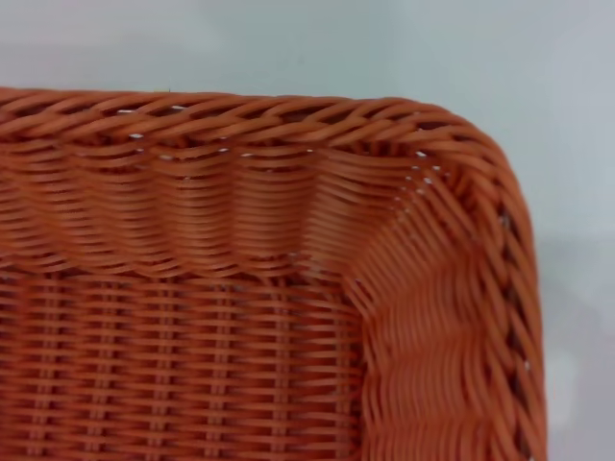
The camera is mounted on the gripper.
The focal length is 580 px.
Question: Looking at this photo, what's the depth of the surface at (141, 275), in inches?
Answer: I'd say 10.2 in.

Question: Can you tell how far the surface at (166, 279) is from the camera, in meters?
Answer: The surface at (166, 279) sits about 0.260 m away.

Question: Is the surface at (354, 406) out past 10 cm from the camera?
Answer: Yep.

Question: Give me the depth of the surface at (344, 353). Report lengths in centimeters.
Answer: The depth is 25.7 cm.

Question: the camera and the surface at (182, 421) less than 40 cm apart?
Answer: Yep.

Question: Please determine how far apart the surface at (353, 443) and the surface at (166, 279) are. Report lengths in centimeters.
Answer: About 10.8 cm apart.

